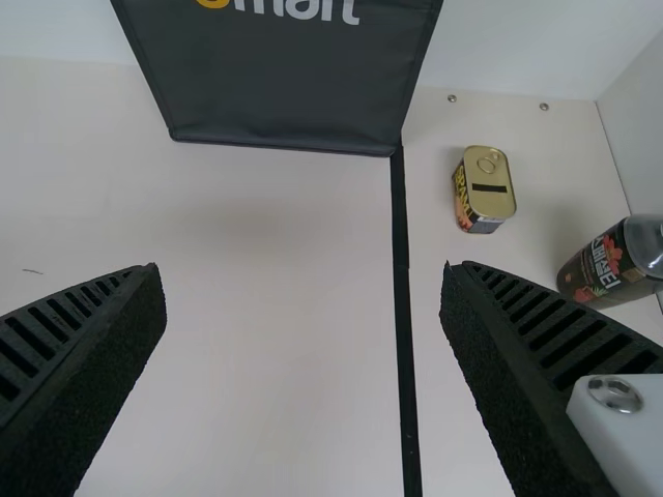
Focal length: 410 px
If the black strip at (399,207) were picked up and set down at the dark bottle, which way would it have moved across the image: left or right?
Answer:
Right.
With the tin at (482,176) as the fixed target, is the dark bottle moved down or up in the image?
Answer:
Up.
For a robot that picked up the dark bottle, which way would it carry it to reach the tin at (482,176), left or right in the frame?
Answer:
Left.
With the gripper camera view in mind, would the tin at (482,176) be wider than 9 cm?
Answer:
Nope.
